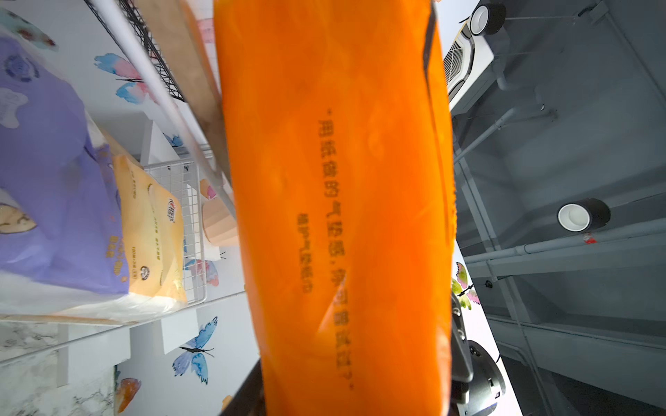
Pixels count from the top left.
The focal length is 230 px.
What's the depth to the bright orange pack at (335,198) in centimeters? Roughly is fine.
=> 5
So how far away from us is the surface at (232,337) in this picture in centimeters? Roughly is fine.
=> 61
Which has more distance from the camera: the surface at (110,227) or the surface at (119,389)?
=> surface at (119,389)
Could you estimate how far the surface at (222,336) is from the camera in centimeters? Roughly is fine.
=> 61
